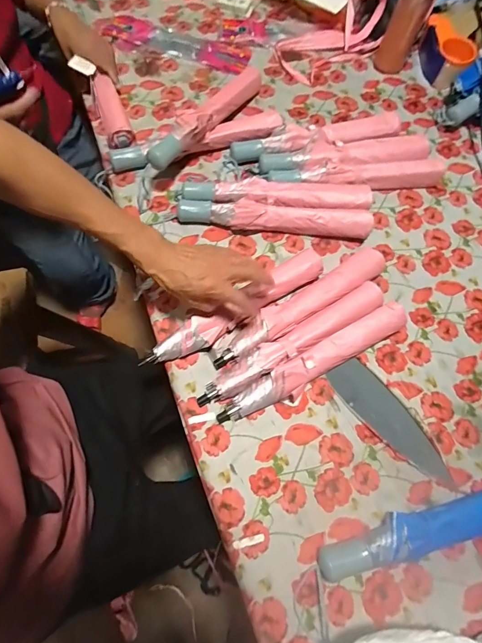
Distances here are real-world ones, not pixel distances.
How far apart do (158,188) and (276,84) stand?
412 mm

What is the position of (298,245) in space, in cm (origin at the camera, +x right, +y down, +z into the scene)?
(10.5, -14.1, 64.7)

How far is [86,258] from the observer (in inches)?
39.30

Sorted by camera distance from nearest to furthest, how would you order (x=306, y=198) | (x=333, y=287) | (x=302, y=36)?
(x=333, y=287) → (x=306, y=198) → (x=302, y=36)

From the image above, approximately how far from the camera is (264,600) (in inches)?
17.83

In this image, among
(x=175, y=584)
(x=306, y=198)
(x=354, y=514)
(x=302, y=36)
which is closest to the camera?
(x=354, y=514)

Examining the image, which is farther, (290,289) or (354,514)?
(290,289)

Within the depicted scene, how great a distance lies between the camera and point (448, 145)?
764mm

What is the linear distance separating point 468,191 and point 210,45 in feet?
2.238

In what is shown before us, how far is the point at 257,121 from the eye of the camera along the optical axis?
70.2 cm

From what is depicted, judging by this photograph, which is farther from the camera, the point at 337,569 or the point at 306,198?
the point at 306,198

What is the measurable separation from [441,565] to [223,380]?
0.379 m

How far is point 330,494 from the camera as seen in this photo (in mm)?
505

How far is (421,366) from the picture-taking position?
0.581m

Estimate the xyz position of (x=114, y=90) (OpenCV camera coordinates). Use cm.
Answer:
(-27.0, -49.0, 73.0)

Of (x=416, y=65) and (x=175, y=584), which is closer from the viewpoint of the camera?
(x=416, y=65)

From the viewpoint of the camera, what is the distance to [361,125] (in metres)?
0.711

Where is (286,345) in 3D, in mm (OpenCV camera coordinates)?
(68, 35, 537)

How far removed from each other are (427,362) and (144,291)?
0.482 metres

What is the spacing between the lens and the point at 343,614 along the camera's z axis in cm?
45.4

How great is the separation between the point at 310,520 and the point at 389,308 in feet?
1.097

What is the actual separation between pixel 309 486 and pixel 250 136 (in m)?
0.636

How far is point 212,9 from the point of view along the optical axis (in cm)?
88.7
